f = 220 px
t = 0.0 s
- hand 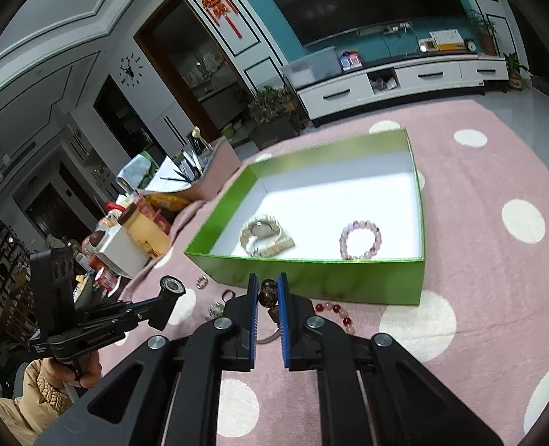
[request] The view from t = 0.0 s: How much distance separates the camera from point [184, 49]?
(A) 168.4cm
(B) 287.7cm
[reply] (B) 287.7cm
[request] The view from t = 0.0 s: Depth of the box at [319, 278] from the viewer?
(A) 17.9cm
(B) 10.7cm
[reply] (A) 17.9cm
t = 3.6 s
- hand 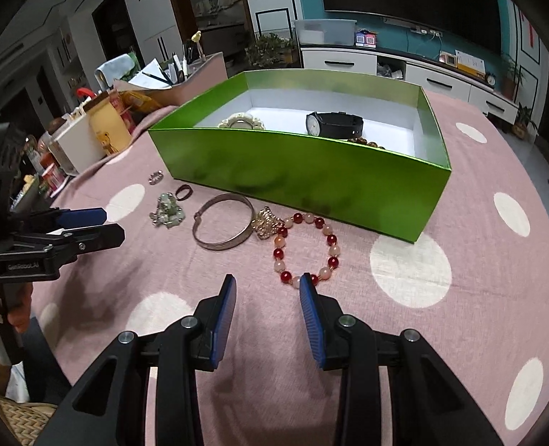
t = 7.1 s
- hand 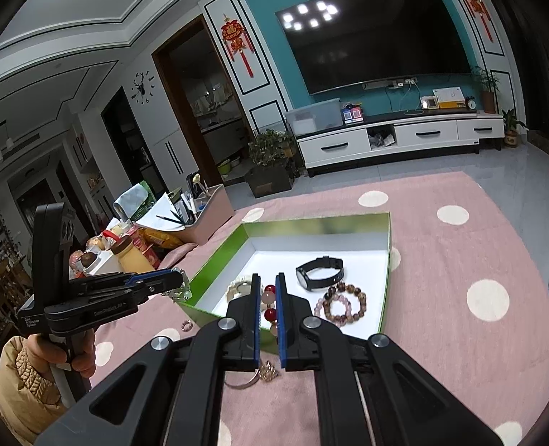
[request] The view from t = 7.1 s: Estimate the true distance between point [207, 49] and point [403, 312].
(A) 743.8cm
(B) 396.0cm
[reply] (B) 396.0cm
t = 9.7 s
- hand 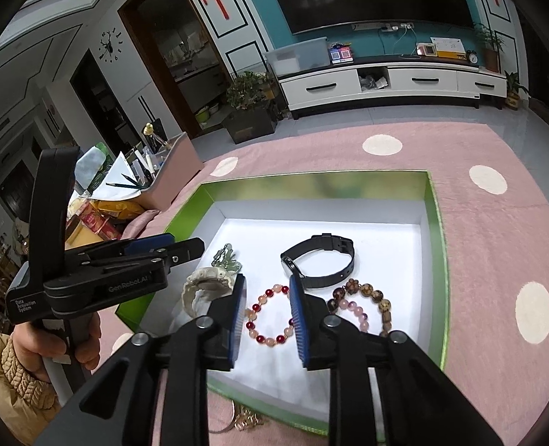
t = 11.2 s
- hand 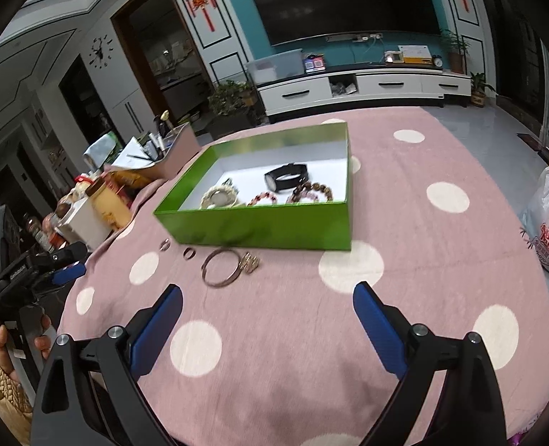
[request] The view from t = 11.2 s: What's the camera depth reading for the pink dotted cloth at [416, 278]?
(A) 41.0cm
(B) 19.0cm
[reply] (B) 19.0cm
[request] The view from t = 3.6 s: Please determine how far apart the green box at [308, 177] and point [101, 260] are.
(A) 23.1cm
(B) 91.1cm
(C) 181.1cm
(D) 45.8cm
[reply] (A) 23.1cm
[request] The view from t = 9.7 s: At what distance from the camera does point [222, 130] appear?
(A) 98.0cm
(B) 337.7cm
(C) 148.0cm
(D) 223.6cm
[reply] (D) 223.6cm
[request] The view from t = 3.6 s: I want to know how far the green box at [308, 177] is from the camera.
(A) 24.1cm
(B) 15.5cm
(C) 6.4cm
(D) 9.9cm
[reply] (B) 15.5cm
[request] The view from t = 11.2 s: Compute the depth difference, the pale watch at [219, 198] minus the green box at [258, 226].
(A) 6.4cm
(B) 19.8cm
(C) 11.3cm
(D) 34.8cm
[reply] (C) 11.3cm
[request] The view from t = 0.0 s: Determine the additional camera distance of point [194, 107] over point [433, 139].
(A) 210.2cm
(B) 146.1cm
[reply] (A) 210.2cm
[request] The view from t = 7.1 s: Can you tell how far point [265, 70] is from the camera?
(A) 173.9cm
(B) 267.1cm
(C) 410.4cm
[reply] (A) 173.9cm
